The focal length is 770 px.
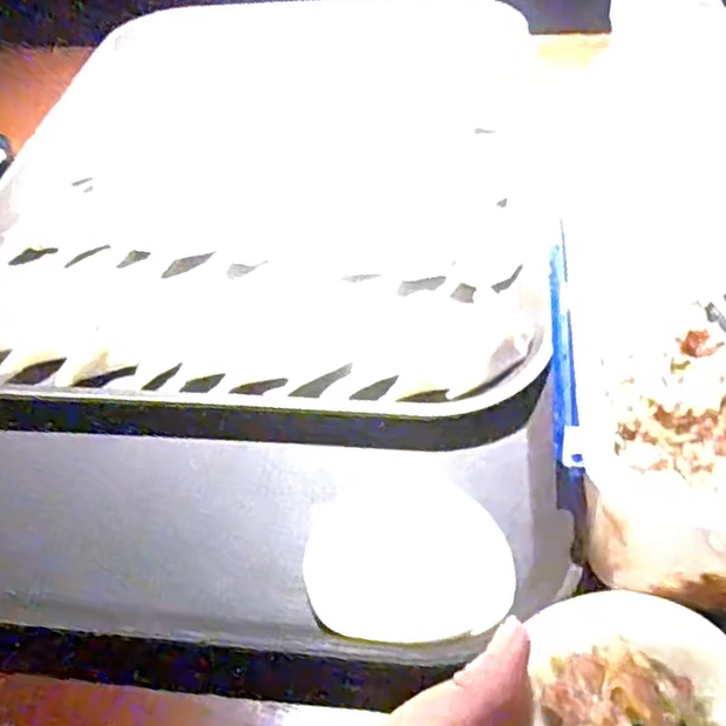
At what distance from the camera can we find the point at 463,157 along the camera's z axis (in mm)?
560

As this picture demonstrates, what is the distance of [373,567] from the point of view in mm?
336

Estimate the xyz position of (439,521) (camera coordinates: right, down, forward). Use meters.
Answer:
(0.035, 0.073, 0.353)

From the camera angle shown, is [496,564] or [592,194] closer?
[496,564]

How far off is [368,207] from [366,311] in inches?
4.32

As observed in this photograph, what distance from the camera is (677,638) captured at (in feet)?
0.80

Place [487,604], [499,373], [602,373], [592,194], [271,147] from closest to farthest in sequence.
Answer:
[487,604] < [602,373] < [499,373] < [592,194] < [271,147]

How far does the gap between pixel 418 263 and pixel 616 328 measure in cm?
14.7

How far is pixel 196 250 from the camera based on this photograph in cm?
50.5

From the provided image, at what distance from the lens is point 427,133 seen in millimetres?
594

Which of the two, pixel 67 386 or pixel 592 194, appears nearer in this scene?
pixel 67 386

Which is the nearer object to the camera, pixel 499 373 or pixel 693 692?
pixel 693 692

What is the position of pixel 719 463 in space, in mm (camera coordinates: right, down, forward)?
(147, 42, 324)

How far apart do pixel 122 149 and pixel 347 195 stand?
18.3 centimetres

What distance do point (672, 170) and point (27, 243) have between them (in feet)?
1.40

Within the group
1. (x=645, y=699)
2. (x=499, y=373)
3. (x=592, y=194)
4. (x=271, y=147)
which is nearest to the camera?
(x=645, y=699)

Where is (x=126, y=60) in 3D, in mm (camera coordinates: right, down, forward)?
(-210, -267, 672)

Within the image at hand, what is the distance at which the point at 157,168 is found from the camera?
56.6 centimetres

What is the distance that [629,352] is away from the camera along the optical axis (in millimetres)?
358

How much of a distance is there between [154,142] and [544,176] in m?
0.29

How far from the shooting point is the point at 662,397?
0.34 m

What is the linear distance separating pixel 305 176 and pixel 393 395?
0.23m

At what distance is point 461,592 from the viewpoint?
0.33 meters
